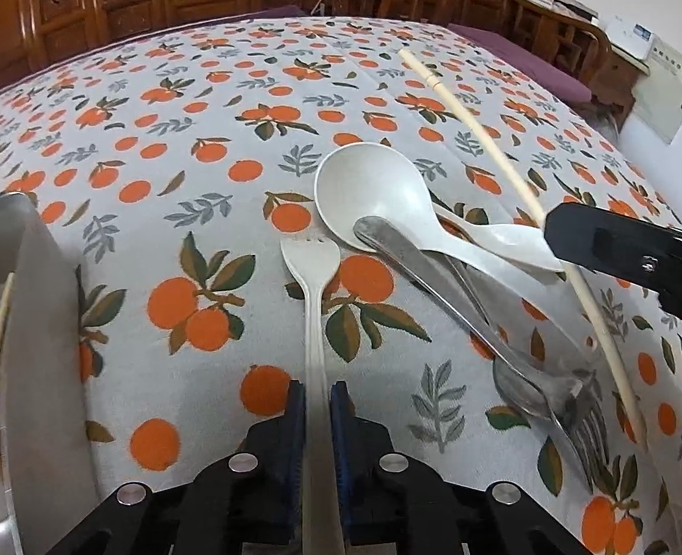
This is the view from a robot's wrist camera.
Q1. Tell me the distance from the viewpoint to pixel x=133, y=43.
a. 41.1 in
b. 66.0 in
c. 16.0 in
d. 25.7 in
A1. c.

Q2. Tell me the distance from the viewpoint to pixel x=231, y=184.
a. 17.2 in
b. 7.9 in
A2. b.

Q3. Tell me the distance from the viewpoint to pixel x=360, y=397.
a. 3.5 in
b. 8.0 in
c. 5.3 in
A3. c.

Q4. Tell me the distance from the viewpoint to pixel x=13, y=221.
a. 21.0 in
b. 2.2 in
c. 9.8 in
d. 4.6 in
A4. d.

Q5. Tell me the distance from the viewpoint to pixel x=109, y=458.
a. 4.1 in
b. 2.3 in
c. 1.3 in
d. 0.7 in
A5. a.

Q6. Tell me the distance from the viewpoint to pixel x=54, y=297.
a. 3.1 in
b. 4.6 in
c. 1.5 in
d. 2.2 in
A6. b.

